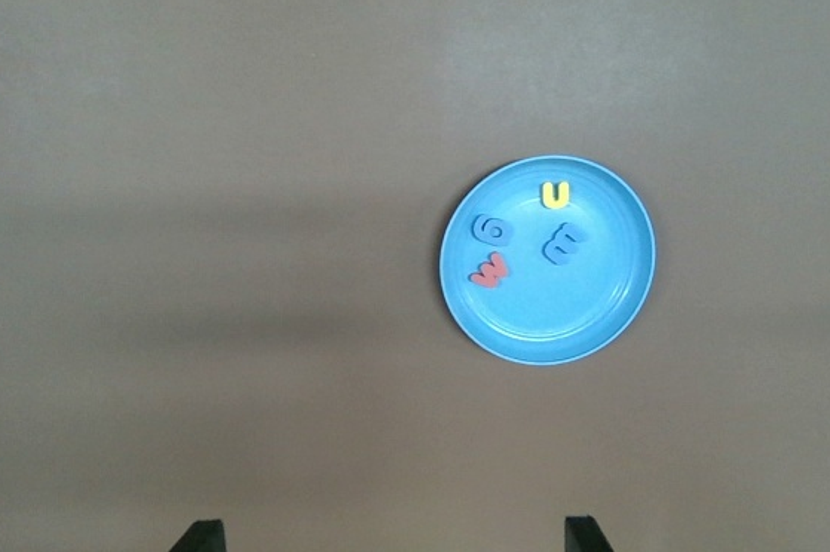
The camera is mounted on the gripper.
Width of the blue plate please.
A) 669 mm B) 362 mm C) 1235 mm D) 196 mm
D) 196 mm
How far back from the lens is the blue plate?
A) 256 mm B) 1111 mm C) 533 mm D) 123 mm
C) 533 mm
